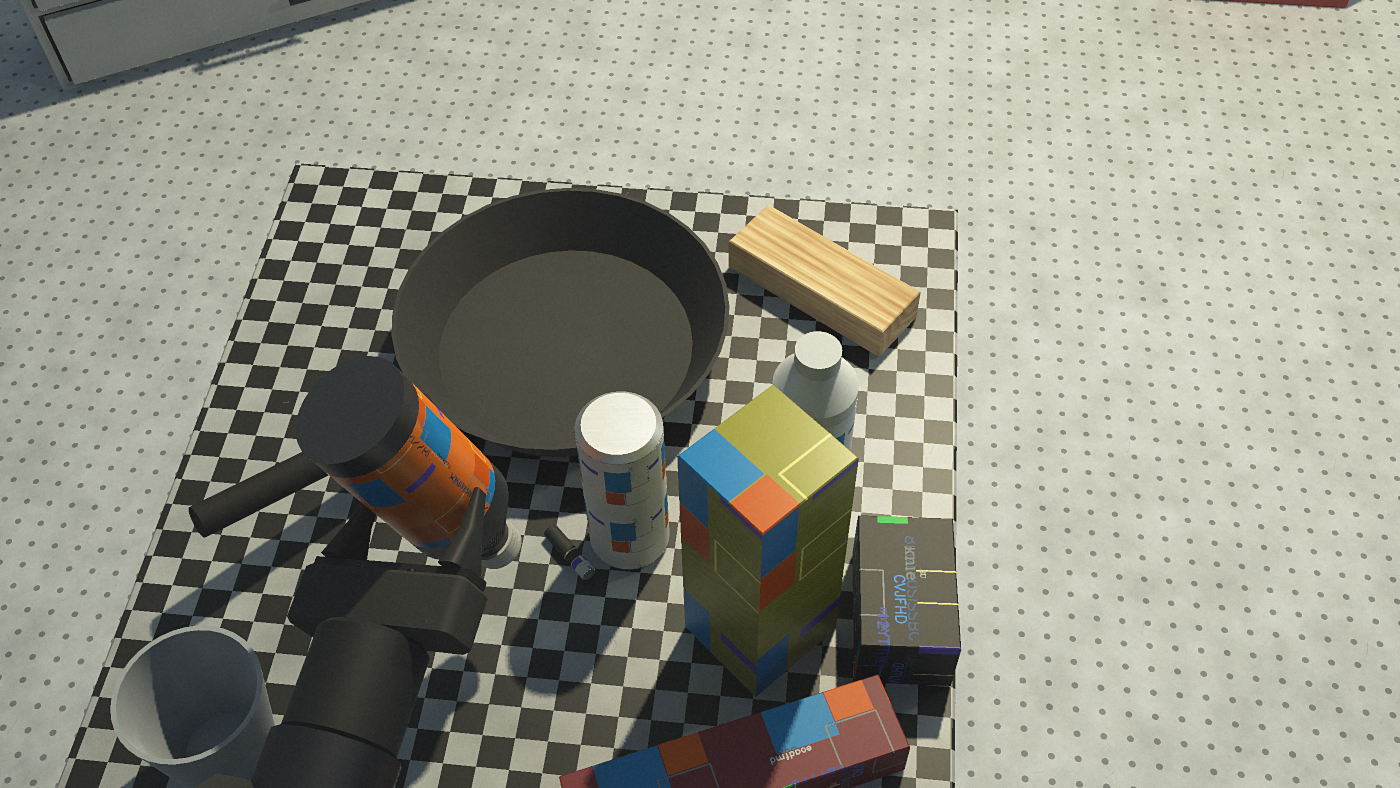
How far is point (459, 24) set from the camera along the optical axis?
7.445 ft

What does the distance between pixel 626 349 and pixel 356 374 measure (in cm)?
32.6

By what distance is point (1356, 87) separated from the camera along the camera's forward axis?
7.080ft

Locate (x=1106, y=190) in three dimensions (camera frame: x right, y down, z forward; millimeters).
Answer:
(572, -286, 2040)

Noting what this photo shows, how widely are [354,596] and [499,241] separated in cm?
39.9

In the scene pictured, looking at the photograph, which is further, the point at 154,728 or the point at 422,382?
the point at 422,382

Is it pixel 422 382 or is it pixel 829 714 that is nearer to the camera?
pixel 829 714

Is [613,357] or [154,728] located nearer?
[154,728]

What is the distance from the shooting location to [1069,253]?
1.97 meters

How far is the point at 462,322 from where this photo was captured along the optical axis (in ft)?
3.54

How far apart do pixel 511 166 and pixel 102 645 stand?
0.86 m

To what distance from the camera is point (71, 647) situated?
1.64 meters

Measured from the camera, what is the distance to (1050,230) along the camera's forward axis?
199.7cm

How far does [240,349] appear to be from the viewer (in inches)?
42.17

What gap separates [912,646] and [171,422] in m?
1.25

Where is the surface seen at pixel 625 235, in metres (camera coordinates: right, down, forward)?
(-0.057, -0.121, 1.106)

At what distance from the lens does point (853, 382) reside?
0.94 m

